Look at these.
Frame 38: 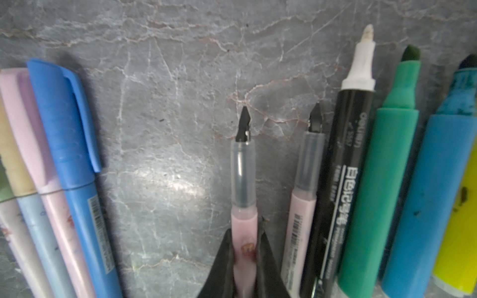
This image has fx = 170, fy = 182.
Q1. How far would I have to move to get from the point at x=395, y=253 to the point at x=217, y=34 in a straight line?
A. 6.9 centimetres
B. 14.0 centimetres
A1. B. 14.0 centimetres

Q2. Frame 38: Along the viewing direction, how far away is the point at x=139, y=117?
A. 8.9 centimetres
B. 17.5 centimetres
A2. A. 8.9 centimetres

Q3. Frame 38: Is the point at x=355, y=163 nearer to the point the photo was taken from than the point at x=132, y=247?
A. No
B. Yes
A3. B. Yes

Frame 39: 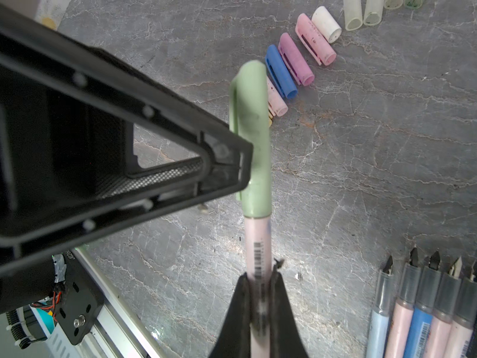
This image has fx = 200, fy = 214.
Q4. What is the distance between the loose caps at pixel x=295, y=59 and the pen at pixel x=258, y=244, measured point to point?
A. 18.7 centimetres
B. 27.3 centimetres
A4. A. 18.7 centimetres

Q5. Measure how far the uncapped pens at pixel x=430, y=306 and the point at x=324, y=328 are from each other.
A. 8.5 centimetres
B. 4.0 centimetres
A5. A. 8.5 centimetres

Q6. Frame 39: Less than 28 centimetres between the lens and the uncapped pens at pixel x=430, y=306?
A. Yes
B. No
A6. A. Yes

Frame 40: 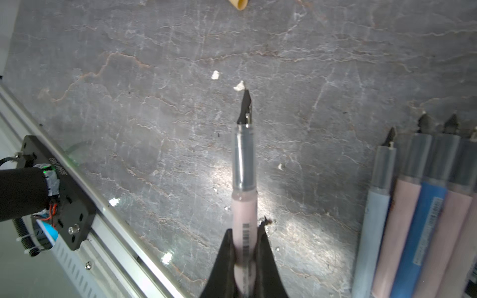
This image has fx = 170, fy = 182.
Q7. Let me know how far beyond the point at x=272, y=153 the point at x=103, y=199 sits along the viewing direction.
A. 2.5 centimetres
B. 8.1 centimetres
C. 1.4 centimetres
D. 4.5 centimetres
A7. B. 8.1 centimetres

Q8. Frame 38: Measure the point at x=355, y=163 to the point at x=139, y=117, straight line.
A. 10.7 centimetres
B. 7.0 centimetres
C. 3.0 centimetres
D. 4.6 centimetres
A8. A. 10.7 centimetres

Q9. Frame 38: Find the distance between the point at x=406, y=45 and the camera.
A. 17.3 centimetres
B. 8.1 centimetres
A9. B. 8.1 centimetres

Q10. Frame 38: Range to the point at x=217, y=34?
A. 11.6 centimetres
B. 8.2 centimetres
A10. B. 8.2 centimetres

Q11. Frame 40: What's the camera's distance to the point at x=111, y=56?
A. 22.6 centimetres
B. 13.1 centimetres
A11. A. 22.6 centimetres

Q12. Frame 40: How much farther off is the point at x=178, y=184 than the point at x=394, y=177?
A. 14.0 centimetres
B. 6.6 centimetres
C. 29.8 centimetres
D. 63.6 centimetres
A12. B. 6.6 centimetres

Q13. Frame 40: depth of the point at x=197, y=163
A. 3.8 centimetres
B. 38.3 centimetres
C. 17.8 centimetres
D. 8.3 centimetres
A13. C. 17.8 centimetres

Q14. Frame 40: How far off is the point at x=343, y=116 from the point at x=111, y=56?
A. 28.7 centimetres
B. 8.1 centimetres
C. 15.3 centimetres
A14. A. 28.7 centimetres

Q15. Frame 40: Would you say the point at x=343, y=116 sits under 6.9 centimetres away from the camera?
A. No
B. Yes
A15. A. No

